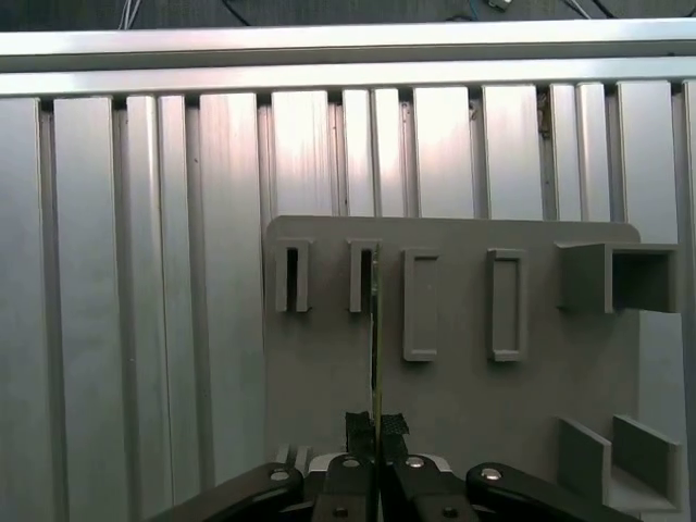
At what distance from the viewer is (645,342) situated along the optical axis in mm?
244

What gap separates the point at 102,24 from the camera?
1.070m

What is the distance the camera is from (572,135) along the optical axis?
24.6cm

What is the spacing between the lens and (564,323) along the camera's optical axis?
0.235m

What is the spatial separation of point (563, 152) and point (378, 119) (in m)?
0.108

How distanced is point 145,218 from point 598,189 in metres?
0.256

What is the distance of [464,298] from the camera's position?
0.233 meters

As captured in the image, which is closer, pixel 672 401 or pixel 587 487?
pixel 587 487

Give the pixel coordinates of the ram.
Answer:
(375,347)

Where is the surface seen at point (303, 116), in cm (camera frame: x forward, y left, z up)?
(24.0, 2.4, 8.4)

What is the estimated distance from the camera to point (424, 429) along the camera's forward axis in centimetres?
23.2

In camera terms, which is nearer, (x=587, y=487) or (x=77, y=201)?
(x=587, y=487)

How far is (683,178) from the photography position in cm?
25.0

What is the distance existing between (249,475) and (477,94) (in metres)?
0.230

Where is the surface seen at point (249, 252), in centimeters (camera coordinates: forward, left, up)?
(23.7, 5.3, 0.8)

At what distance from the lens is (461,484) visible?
0.350 feet

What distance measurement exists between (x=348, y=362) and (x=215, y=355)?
7.3 cm
